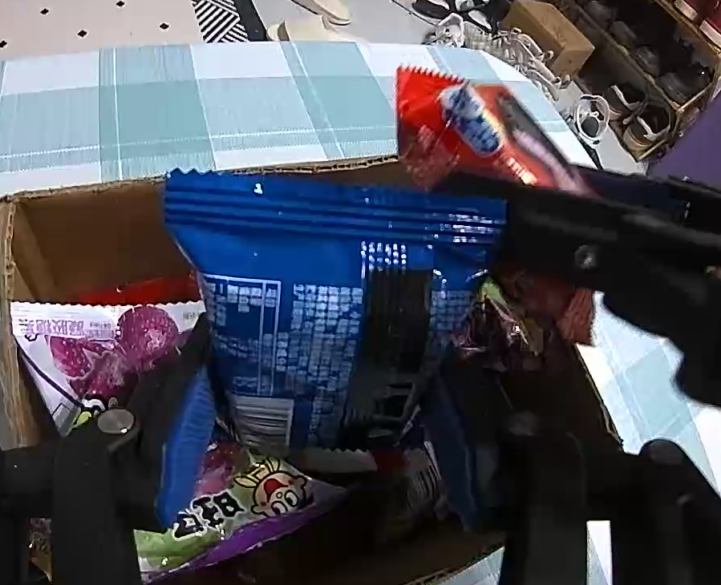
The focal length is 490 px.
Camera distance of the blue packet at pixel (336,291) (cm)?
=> 8.8
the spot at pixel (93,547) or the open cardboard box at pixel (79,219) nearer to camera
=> spot at pixel (93,547)
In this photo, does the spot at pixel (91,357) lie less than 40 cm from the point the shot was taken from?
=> Yes.
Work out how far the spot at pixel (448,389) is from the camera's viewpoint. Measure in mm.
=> 95
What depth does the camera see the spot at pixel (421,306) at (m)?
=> 0.091
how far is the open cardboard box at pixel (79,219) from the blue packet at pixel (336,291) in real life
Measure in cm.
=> 14.9
